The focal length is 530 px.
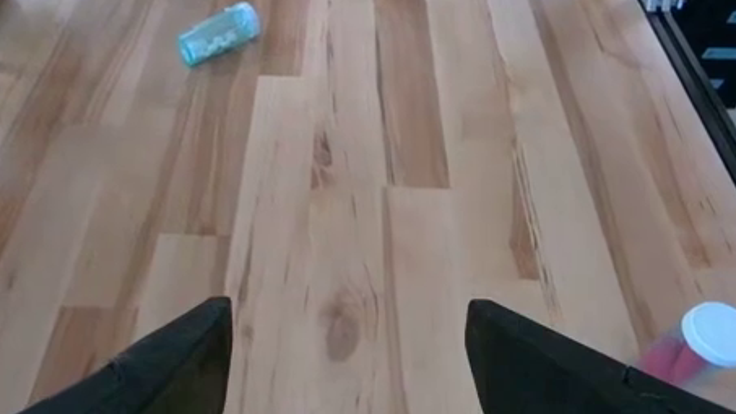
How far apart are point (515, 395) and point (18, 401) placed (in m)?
0.253

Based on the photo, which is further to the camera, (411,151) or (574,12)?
(574,12)

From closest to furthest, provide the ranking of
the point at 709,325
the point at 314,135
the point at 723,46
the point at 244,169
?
1. the point at 709,325
2. the point at 244,169
3. the point at 314,135
4. the point at 723,46

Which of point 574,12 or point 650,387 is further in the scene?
point 574,12

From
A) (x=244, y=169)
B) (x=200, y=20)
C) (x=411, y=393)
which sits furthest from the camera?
(x=200, y=20)

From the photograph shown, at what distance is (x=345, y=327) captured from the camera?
277 millimetres

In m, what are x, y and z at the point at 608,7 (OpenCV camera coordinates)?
(0.202, -0.169, 0.476)

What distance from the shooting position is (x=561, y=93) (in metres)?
0.403

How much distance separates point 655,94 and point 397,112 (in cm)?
19.2

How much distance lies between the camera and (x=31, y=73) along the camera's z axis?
0.376 meters

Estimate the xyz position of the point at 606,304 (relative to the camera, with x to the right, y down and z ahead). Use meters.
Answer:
(0.130, 0.054, 0.300)

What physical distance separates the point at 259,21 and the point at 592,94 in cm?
26.3

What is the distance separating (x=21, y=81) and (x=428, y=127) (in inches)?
11.81

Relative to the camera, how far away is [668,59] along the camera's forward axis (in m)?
0.438

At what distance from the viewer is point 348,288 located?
29.2 centimetres

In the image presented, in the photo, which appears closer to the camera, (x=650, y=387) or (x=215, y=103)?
(x=650, y=387)

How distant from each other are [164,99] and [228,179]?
9.1 cm

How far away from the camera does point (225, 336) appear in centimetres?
9.1

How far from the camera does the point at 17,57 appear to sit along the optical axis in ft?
1.266

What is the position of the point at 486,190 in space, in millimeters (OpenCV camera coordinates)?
(73, -10, 342)

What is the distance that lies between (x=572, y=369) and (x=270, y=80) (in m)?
0.350

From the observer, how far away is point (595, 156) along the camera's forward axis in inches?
14.44

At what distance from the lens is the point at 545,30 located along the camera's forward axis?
0.450m
